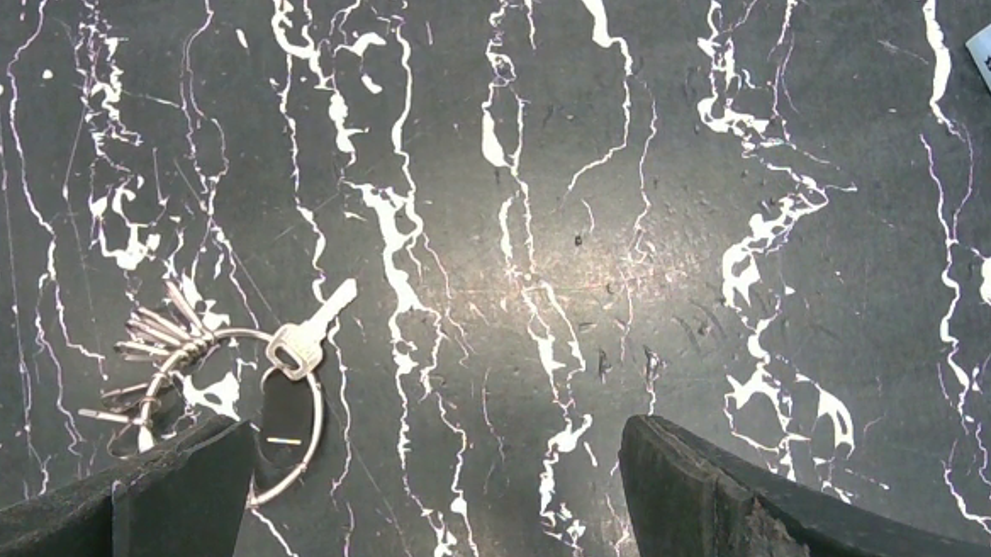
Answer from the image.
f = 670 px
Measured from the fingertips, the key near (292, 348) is 7 inches away.
